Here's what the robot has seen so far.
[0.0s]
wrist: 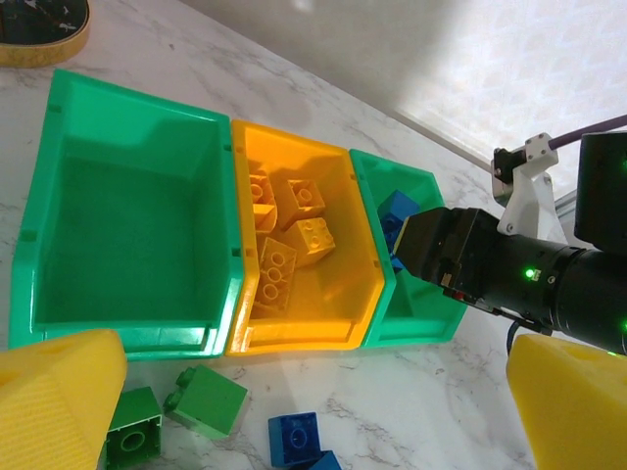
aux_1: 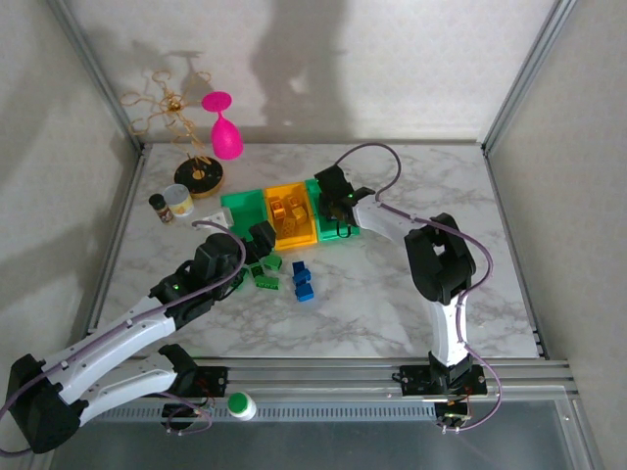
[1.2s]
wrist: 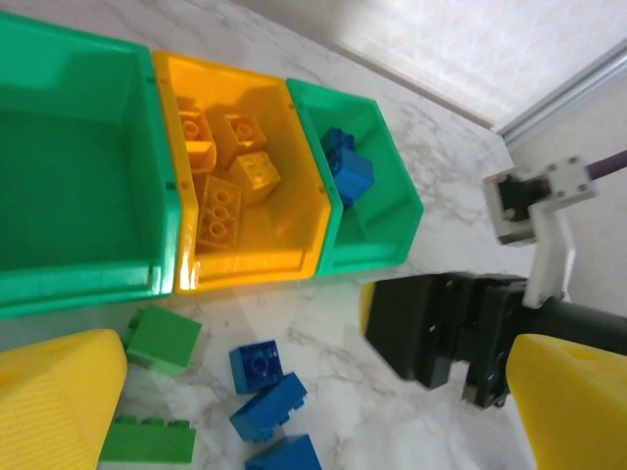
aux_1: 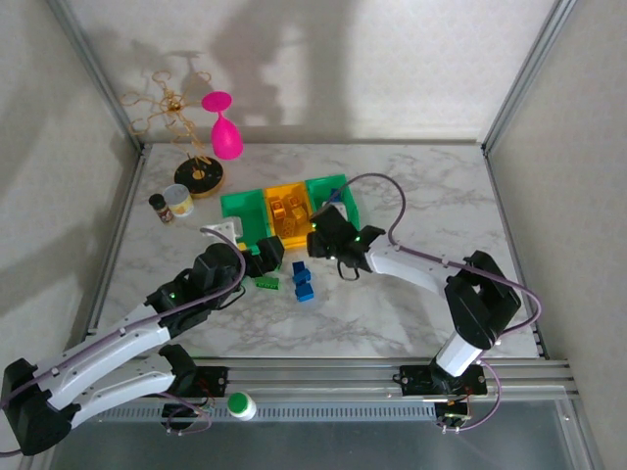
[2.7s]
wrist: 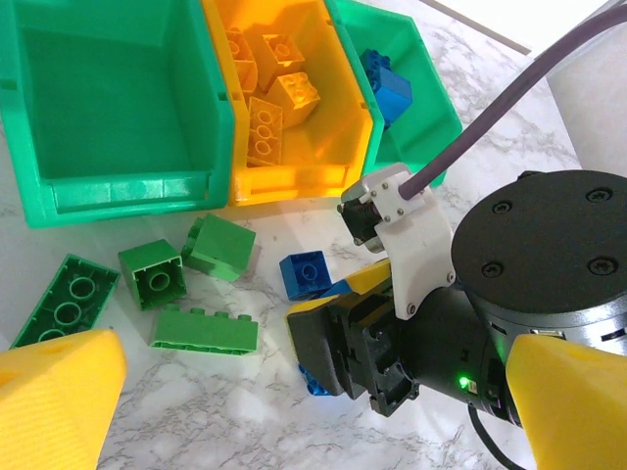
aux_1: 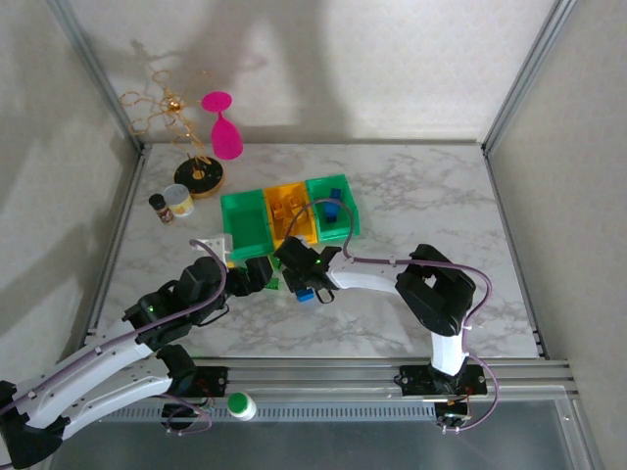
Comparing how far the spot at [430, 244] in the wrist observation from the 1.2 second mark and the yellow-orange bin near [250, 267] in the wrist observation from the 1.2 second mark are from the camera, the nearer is the yellow-orange bin near [250, 267] in the wrist observation from the 1.2 second mark.
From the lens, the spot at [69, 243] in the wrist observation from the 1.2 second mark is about 266 millimetres away.
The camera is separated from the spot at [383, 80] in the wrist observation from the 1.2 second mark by 639 millimetres.
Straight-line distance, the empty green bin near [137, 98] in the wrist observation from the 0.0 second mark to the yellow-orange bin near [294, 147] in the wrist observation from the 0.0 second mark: 131 millimetres.
